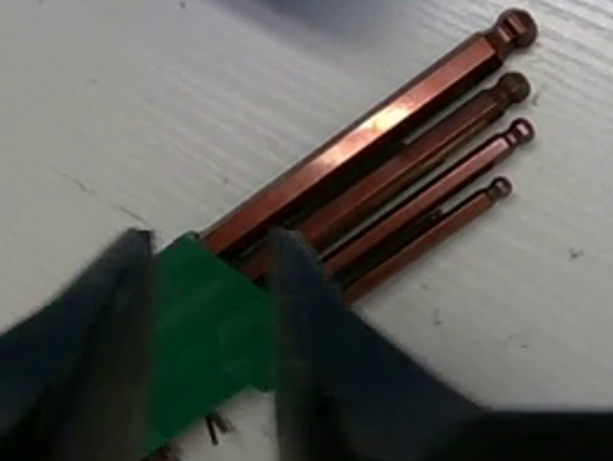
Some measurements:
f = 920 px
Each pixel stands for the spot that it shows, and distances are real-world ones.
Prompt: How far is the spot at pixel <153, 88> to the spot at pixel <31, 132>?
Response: 1.7 inches.

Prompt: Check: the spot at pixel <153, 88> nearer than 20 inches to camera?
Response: Yep.

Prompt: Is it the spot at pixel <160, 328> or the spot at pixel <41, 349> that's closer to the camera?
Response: The spot at pixel <41, 349>.

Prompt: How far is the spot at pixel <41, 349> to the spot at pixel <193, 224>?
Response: 6.8 inches.

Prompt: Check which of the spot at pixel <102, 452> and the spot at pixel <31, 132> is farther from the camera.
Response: The spot at pixel <31, 132>.

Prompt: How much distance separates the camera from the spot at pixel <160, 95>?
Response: 10.4 inches.

